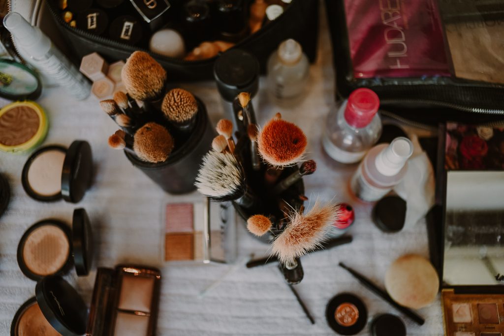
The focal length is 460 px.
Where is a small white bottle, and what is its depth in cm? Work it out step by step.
Position in the image: (47, 55)
Edge pixels: (5, 16), (87, 97)
Size in pixels = sqrt((87 - 5)^2 + (97 - 16)^2) = 115 px
Physical size ≈ 12.8 cm
Distance = focal length * physical size / size in pixels = 460 * 12.8 / 115 = 51.2 cm
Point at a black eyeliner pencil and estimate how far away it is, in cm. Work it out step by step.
Position in the image: (321, 247)
Edge pixels: (246, 266), (352, 238)
Size in pixels = sqrt((352 - 246)^2 + (266 - 238)^2) = 110 px
Physical size ≈ 12.4 cm
Distance = focal length * physical size / size in pixels = 460 * 12.4 / 110 = 51.9 cm
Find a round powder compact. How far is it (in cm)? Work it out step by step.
Position in the image: (56, 247)
Edge pixels: (18, 262), (91, 234)
Size in pixels = sqrt((91 - 18)^2 + (262 - 234)^2) = 78 px
Physical size ≈ 9.1 cm
Distance = focal length * physical size / size in pixels = 460 * 9.1 / 78 = 53.7 cm
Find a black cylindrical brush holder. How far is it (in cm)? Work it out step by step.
Position in the image: (181, 158)
Edge pixels: (158, 184), (210, 123)
Size in pixels = sqrt((210 - 158)^2 + (184 - 123)^2) = 80 px
Physical size ≈ 8.4 cm
Distance = focal length * physical size / size in pixels = 460 * 8.4 / 80 = 48.3 cm
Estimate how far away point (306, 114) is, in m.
0.578
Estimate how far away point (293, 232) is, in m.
0.382
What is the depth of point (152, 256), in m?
0.535
